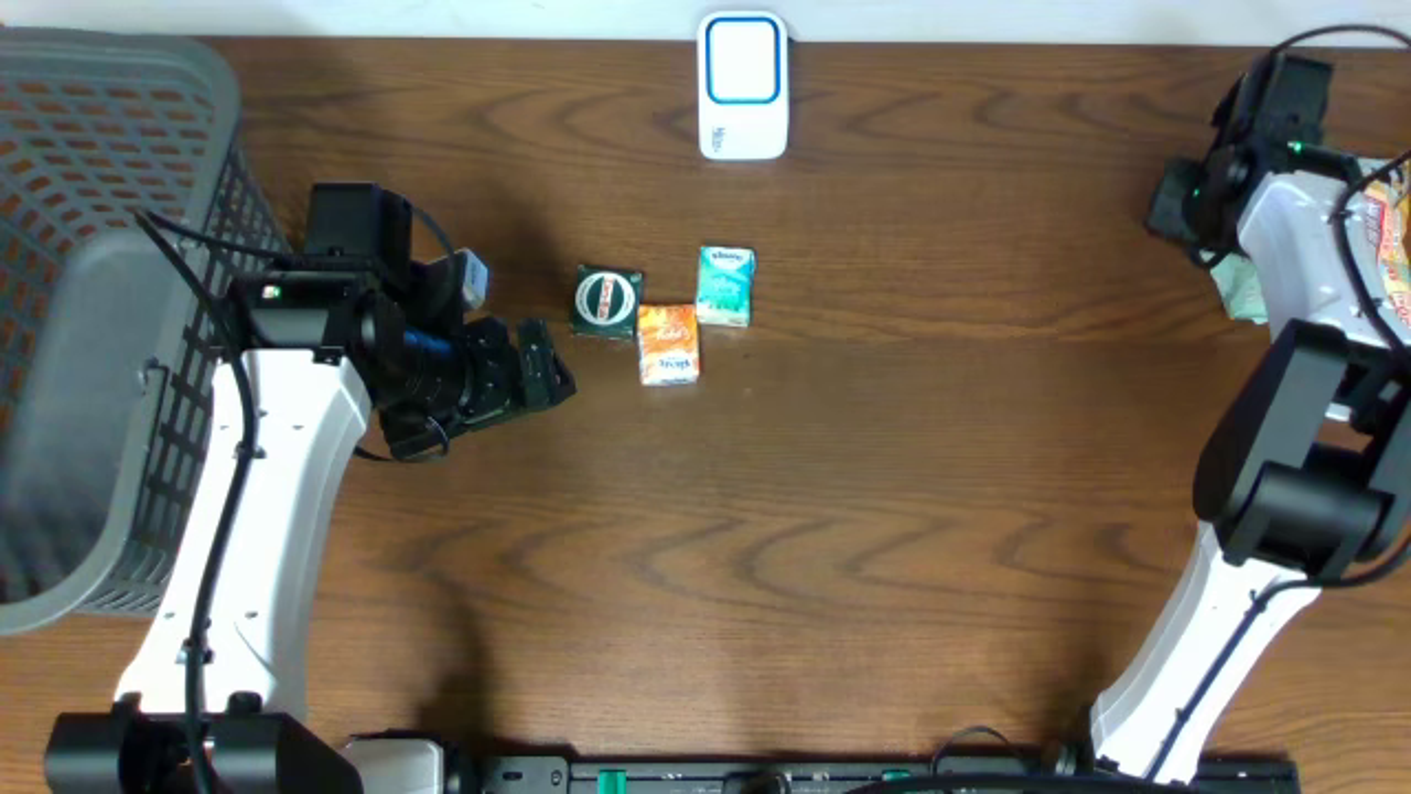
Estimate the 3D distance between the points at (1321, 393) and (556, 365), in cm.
47.8
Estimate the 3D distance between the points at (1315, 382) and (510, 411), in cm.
47.0
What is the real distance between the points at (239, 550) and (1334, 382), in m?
0.54
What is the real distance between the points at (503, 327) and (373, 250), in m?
0.12
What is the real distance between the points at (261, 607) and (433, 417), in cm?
25.1
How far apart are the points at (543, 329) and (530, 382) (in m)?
0.04
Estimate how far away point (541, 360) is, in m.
0.68
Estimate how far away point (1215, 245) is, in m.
0.86
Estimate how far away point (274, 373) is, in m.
0.49
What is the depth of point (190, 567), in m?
0.44
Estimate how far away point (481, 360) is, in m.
0.68
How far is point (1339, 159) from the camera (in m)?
0.68
